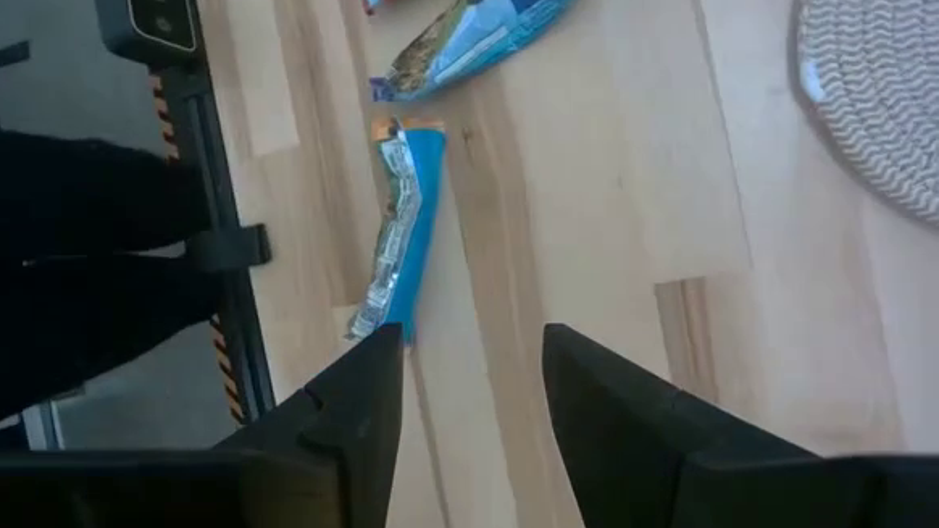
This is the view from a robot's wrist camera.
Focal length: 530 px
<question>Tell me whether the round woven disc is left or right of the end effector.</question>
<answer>right</answer>
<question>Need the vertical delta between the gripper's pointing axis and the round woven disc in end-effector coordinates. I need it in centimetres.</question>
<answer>7.2 cm up</answer>
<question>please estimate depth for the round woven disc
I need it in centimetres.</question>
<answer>about 20.8 cm</answer>
